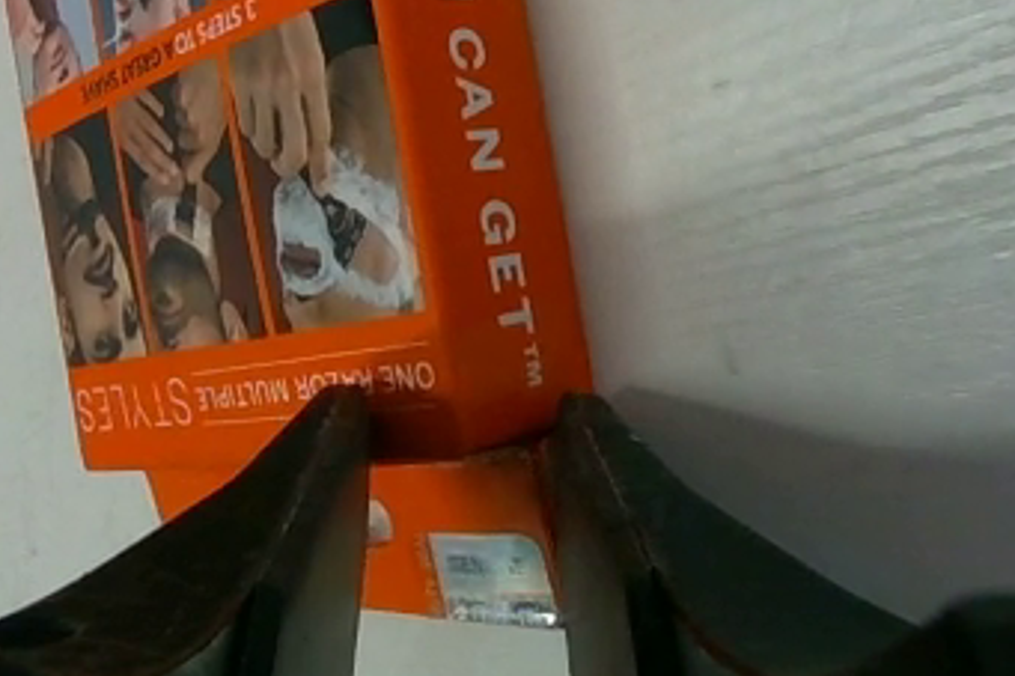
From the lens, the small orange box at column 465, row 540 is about 153 mm away.
